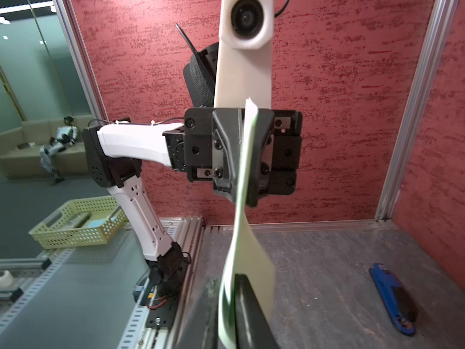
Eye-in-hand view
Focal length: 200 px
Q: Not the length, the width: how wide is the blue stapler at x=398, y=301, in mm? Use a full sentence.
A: In reality, the blue stapler at x=398, y=301 is 58 mm wide.
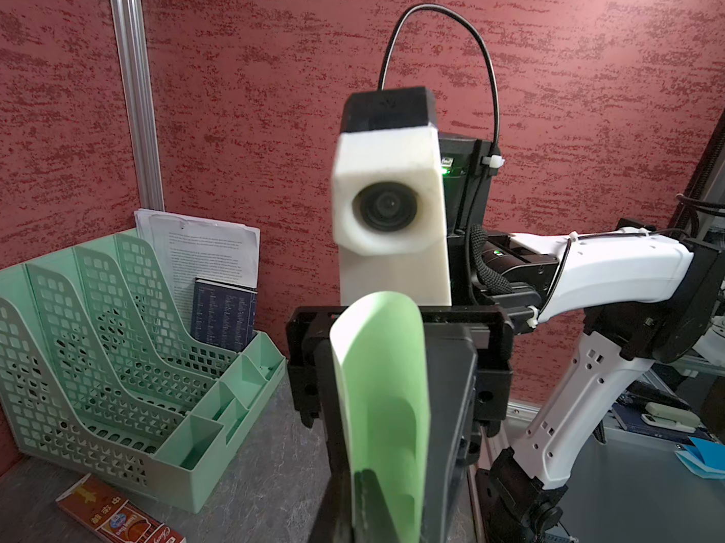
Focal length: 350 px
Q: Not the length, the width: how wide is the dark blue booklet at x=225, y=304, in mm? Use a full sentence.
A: In reality, the dark blue booklet at x=225, y=304 is 130 mm wide.
